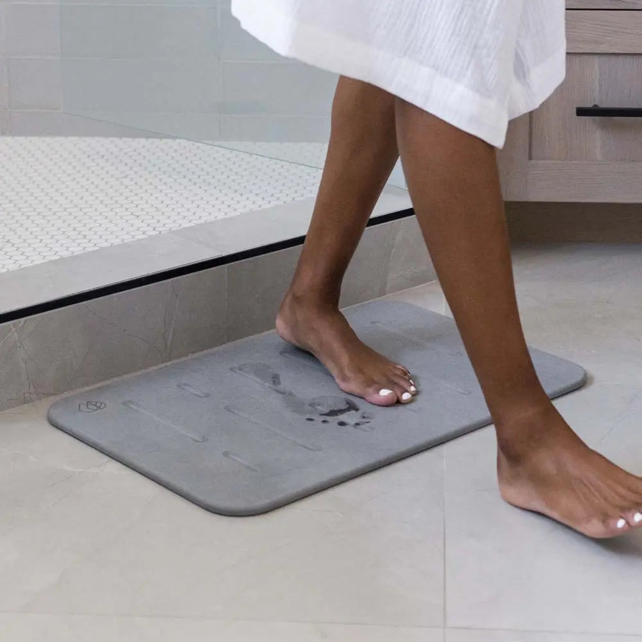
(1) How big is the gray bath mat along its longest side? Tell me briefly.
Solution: Lengthwise, the gray bath mat comes in at around 62 cm.
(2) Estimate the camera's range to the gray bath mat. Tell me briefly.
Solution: Measured from the camera, the gray bath mat is 207 cm away.
